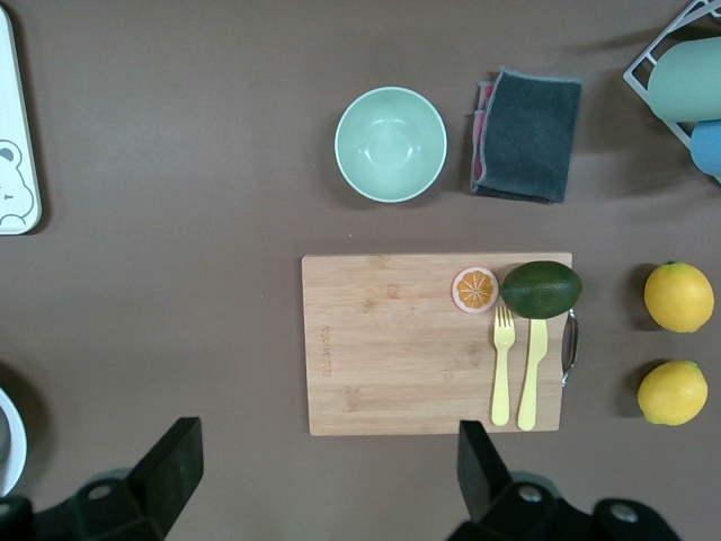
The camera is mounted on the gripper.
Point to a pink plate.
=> I don't see any pink plate in this image.
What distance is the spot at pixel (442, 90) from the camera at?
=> Approx. 50.7 centimeters.
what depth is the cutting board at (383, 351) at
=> Approx. 55.1 centimeters.
